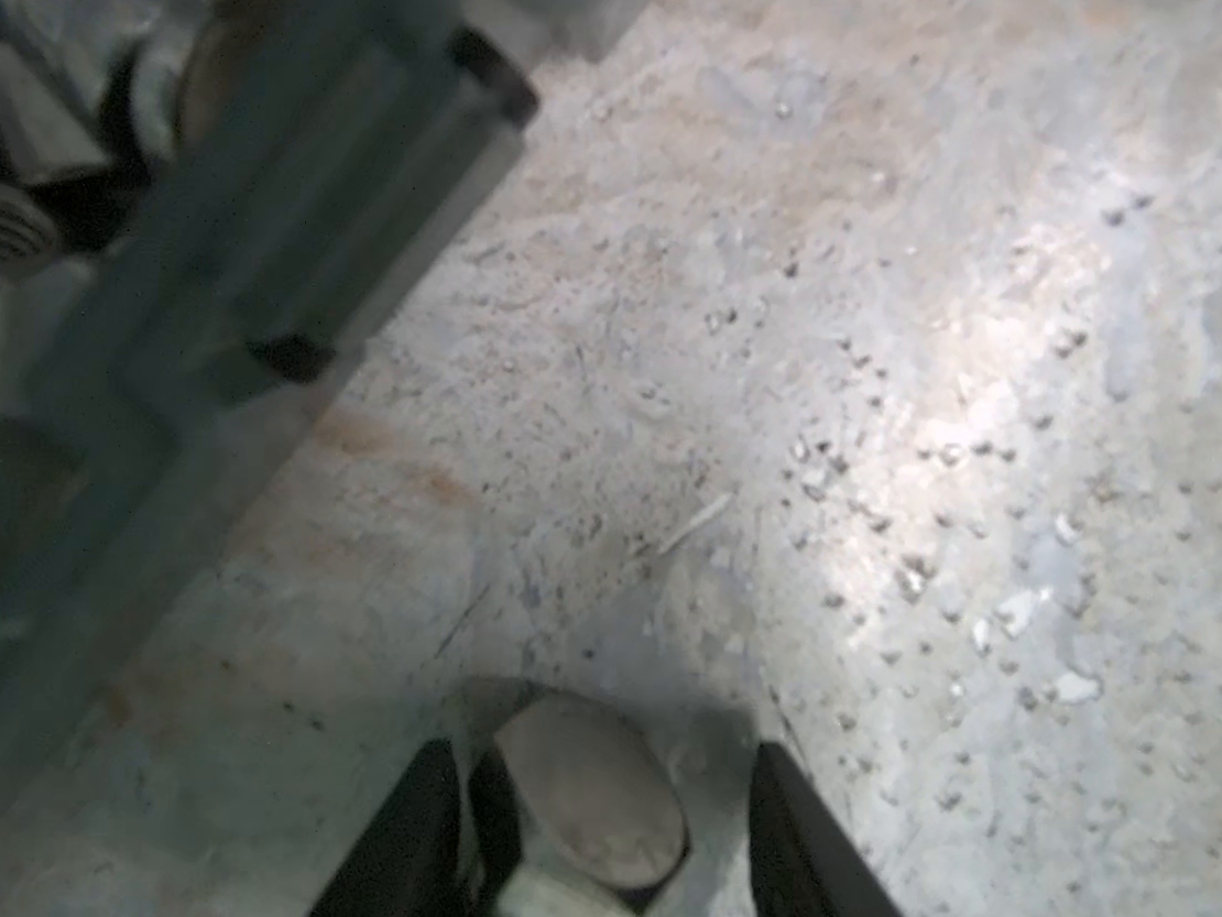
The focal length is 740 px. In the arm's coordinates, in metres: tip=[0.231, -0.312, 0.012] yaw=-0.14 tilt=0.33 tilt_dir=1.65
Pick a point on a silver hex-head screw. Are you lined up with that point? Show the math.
Silver hex-head screw: pixel (588, 801)
Where the gripper would land: (594, 779)
Gap right in the image ≈ 0.000 m
Gap up in the image ≈ 0.005 m, ignoring height (the point only appears below the landing spot because of the viewpoint)
Image right, in the arm's axes = (cos(yaw), sin(yaw)) = (cos(-0.14), sin(-0.14)) = (0.990, -0.140)
Image up, in the arm's axes = (-sin(yaw), cos(yaw)) = (0.140, 0.990)
Move = gap right × image right + gap up × image up = 0.000 × (0.990, -0.140) + 0.005 × (0.140, 0.990) = (0.001, 0.005) m
New position = tip + move = (0.231, -0.312) + (0.001, 0.005) = (0.232, -0.307) m
Distance to move = √(0.001² + 0.005²) = 0.005 m
Lined up (within 0.02 m)? 0.005 < 0.02, so yes
